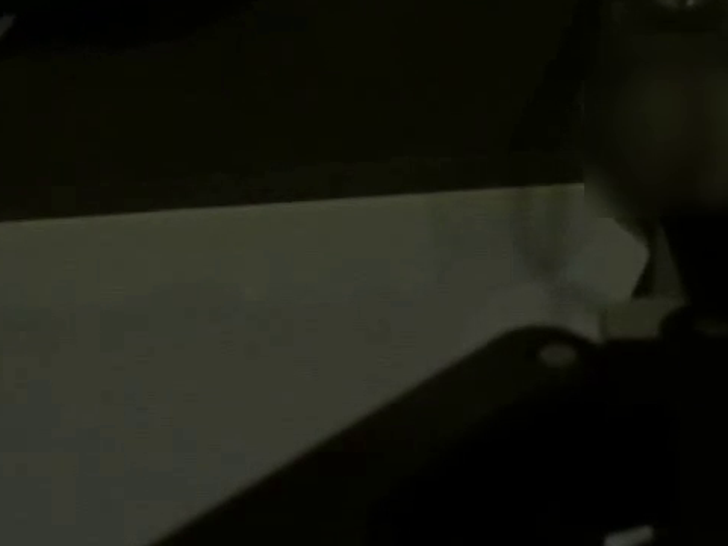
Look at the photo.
> Roughly how far is point x=15, y=62 from point x=426, y=5 in the actual scene? Report lengths in cm.
16.4 cm
> Camera-to-point x=426, y=5 range? Report lengths in cm.
40.1 cm
> Is it point x=406, y=291 or point x=15, y=62 that's farther from the camera?
point x=15, y=62
> Next: point x=312, y=207 or point x=703, y=0, which is closer to the camera?
point x=703, y=0
> Q: distance between point x=406, y=291 and point x=303, y=168? Report lengths in cm.
6.0 cm
> Point x=62, y=400 from point x=703, y=0, distance? Report lengths in cm.
26.6 cm
> Tell me the distance between the camera and point x=303, y=168. Report lengths in cm.
39.9 cm
> Tell me how far into the scene point x=62, y=400 sits, measured from the camera. Report lengths in cm.
40.7 cm
